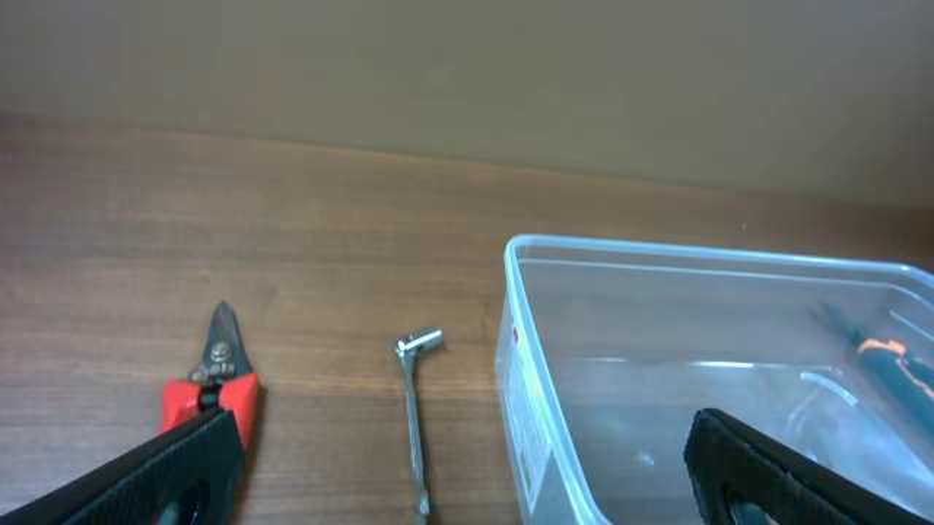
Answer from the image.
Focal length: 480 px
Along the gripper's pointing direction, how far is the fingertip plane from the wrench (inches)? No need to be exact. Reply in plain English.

8 inches in the pointing direction.

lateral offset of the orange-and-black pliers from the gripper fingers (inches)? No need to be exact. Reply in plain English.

6 inches left.

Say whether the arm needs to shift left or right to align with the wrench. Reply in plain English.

Easy: left.

